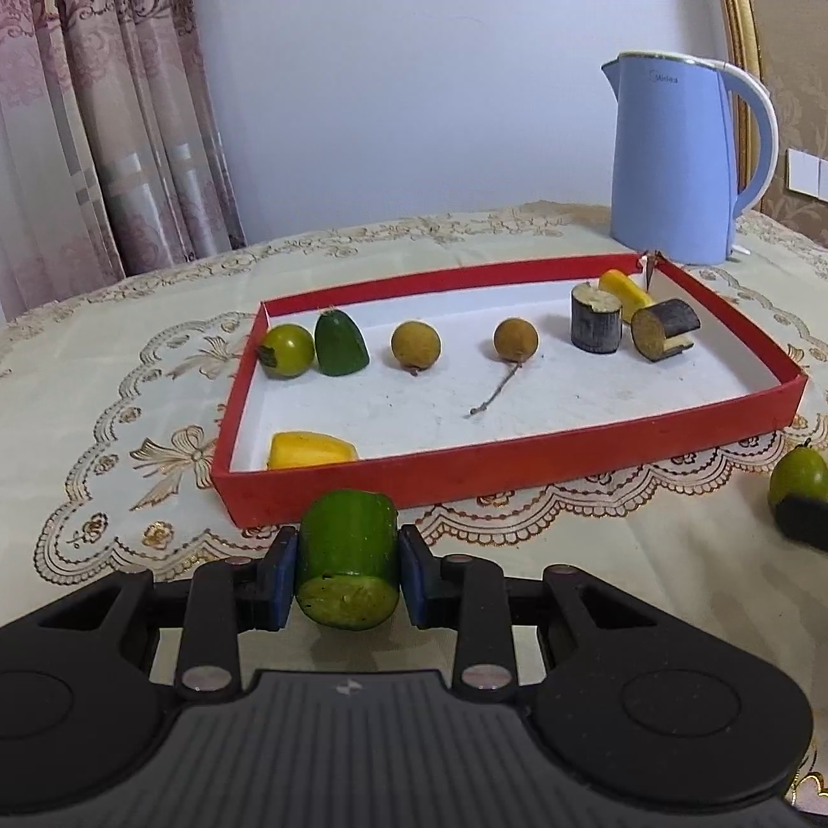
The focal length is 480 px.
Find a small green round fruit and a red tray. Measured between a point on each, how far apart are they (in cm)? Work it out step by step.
Small green round fruit: pixel (286, 351), depth ≈ 29.1 cm
Red tray: pixel (511, 478), depth ≈ 19.6 cm
Gap across the image ≈ 12.8 cm
Depth gap = 29.1 − 19.6 = 9.5 cm
Straight-line distance = √(gap across the image² + depth gap²) = √(12.8² + 9.5²) = 15.9 cm
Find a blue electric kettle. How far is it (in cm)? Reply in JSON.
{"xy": [677, 160], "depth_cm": 34.6}
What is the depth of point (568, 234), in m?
0.48
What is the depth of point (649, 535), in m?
0.17
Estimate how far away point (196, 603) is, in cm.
8.0
